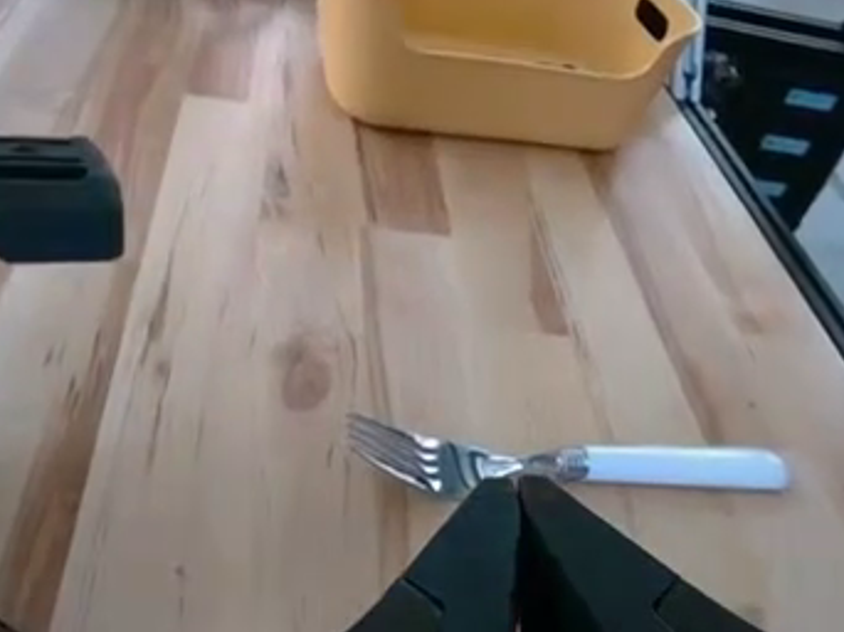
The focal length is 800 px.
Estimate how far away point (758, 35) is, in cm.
64.3
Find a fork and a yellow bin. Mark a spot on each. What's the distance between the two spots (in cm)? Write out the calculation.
Fork: pixel (435, 465), depth: about 27.3 cm
Yellow bin: pixel (507, 33), depth: about 52.9 cm
Gap in the image plane: about 26.2 cm
Depth gap = 52.9 - 27.3 = 25.6 cm
Distance = sqrt(gap in the image plane^2 + depth gap^2) = sqrt(26.2^2 + 25.6^2) = 36.6 cm
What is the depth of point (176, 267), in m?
0.32
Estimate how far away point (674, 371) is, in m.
0.34
